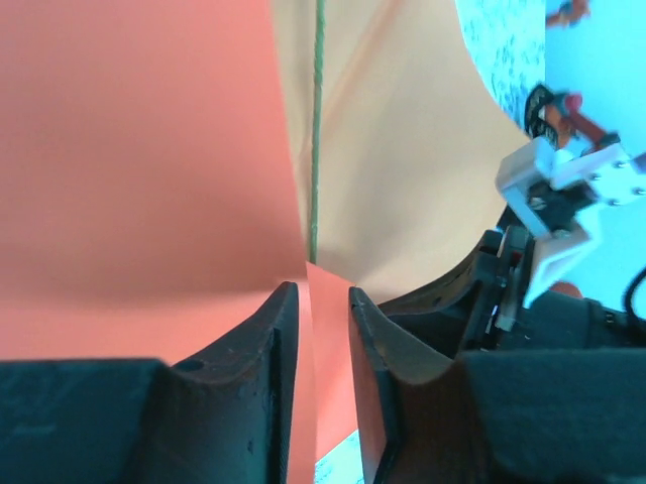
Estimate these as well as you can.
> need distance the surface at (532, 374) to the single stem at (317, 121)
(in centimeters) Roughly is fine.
approx. 27 centimeters
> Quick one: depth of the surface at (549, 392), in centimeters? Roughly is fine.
approx. 3 centimeters
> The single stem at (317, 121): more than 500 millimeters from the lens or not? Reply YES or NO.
NO
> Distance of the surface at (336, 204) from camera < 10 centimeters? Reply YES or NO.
NO
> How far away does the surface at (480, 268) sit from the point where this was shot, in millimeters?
approx. 213 millimeters
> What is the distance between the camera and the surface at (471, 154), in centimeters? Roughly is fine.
approx. 44 centimeters
